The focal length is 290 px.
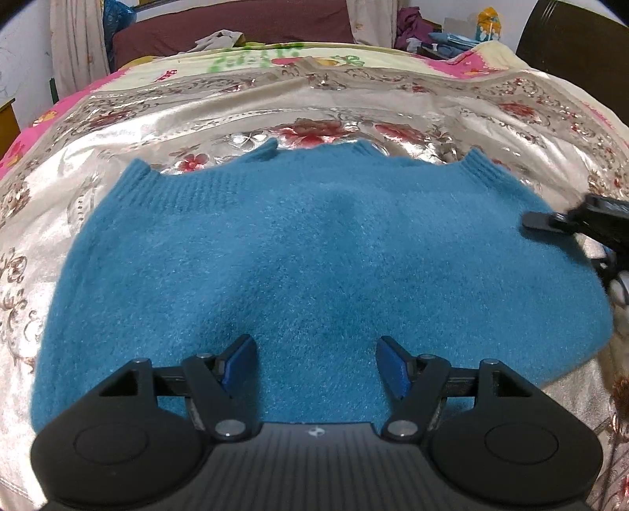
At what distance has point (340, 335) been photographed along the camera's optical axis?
5.76 inches

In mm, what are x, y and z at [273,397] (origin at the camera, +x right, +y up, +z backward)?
(-20, -58, -129)

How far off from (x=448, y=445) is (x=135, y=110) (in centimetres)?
68.0

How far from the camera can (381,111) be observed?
0.43 metres

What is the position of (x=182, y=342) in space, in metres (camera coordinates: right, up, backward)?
(-0.069, -0.036, -0.138)

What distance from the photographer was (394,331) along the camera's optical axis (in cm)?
14.9

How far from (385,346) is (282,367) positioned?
0.164 ft

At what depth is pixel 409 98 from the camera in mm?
487

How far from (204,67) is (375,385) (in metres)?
0.92

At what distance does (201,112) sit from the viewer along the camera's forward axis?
382mm

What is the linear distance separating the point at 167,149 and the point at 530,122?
0.72m

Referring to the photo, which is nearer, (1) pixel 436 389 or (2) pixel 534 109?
(1) pixel 436 389

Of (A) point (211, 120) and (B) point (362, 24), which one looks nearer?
(A) point (211, 120)

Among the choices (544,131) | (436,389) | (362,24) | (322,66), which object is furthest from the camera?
(362,24)

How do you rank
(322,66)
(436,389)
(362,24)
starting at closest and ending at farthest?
(436,389)
(322,66)
(362,24)

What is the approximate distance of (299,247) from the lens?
167 mm

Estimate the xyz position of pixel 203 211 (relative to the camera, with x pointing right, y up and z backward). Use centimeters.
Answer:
(-8.3, 4.5, -20.2)

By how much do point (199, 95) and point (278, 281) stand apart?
0.54 m

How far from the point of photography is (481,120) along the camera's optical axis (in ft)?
1.47

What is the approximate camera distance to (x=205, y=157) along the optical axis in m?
0.30

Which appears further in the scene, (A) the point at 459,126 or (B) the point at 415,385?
(A) the point at 459,126

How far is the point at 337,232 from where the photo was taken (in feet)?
0.57

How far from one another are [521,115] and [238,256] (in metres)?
0.71
